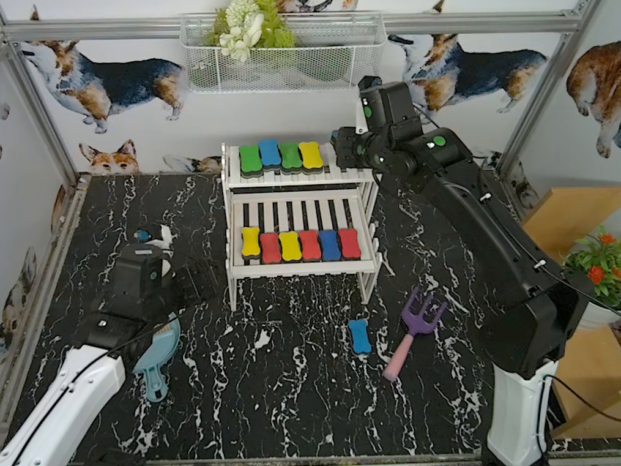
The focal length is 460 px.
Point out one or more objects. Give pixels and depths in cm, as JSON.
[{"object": "blue eraser", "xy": [361, 343], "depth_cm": 91.4}, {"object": "yellow eraser", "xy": [250, 235], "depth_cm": 93.1}, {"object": "green eraser", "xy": [249, 161], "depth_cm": 86.9}, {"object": "green fern white flowers", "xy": [243, 21], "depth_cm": 81.4}, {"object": "blue eraser bottom shelf", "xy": [330, 250], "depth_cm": 89.6}, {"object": "white wooden two-tier shelf", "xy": [286, 216], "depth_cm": 97.9}]
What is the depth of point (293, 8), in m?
0.943
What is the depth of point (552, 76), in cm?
103.7
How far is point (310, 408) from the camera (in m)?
0.851
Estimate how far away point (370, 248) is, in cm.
90.7
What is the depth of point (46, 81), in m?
1.049
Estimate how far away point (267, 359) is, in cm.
91.3
